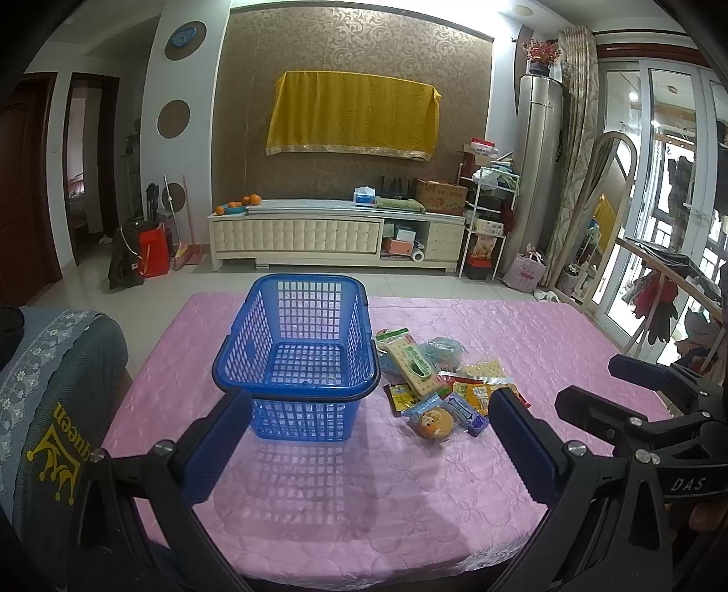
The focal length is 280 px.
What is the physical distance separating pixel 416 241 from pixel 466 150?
0.770 m

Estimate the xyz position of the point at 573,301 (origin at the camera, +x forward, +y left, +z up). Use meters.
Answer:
(1.699, -1.551, 0.022)

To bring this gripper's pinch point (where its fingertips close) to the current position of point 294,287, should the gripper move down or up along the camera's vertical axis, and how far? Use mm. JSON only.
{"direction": "up", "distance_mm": 63}

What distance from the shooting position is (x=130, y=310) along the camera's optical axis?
1145mm

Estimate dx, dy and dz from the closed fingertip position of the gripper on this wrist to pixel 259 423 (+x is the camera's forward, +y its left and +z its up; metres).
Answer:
(0.155, 0.125, -0.103)

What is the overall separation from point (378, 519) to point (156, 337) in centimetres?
127.1

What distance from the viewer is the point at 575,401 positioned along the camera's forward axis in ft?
0.315

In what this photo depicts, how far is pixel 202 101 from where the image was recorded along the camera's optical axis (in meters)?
1.255

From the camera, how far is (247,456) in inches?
11.27

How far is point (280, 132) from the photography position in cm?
146.2

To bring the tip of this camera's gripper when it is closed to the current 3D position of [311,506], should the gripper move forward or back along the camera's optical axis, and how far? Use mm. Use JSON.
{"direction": "forward", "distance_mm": 115}

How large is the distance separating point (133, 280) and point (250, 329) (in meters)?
1.665

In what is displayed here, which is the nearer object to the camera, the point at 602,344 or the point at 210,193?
the point at 602,344

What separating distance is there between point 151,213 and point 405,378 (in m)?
2.051

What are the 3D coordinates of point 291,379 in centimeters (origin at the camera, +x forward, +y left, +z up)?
(41.2, 11.8, -11.7)

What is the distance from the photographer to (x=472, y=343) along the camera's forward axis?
54.7 centimetres

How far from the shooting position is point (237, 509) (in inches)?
8.73

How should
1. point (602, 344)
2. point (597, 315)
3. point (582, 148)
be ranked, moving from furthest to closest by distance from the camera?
point (597, 315) → point (582, 148) → point (602, 344)

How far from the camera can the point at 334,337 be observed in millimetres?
494

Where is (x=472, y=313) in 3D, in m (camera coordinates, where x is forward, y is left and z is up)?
(0.647, -0.252, -0.024)

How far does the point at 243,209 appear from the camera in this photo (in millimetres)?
1496

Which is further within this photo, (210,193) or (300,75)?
(210,193)

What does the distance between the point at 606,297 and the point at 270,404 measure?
2148 millimetres

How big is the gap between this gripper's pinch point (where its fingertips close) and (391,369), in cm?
31.1

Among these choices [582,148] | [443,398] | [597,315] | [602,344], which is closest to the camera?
[443,398]

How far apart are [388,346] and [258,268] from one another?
57.61 inches

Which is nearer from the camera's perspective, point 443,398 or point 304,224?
point 443,398
